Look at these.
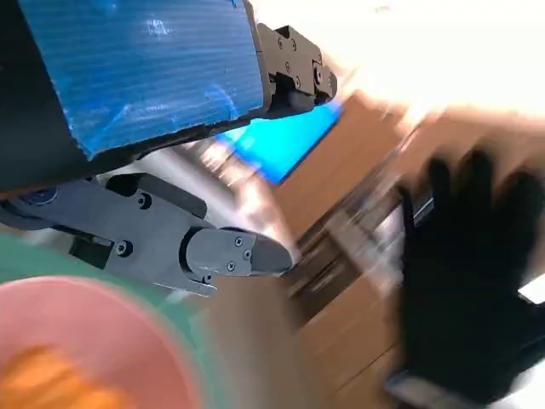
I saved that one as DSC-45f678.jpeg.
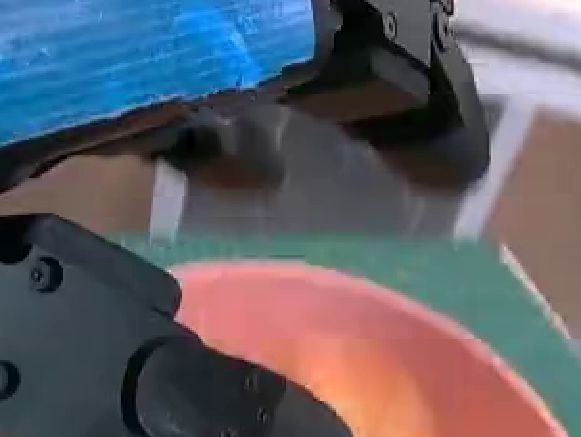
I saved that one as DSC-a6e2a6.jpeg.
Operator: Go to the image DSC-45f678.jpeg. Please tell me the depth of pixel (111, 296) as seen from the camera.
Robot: 12 inches
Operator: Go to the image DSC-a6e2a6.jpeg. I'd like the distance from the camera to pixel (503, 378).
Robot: 11 inches
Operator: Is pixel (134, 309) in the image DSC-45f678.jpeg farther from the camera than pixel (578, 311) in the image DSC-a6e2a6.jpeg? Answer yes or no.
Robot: no
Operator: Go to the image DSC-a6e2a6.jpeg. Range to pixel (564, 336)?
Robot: 19 inches
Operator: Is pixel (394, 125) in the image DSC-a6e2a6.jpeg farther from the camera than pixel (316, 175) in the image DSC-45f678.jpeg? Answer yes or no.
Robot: no
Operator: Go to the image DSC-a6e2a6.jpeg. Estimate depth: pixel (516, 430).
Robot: 10 inches
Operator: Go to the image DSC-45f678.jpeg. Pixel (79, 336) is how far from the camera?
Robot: 12 inches
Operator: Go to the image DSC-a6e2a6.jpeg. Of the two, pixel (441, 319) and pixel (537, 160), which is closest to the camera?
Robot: pixel (441, 319)
